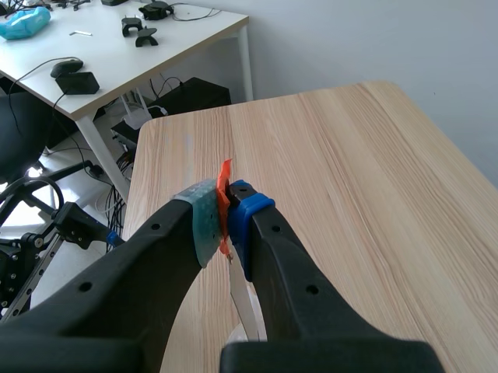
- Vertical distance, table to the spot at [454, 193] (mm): 0
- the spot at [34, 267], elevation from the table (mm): 131
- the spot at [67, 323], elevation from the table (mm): 348
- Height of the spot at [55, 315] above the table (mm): 347
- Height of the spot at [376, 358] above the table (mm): 349
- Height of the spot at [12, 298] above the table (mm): 129
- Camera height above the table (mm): 401
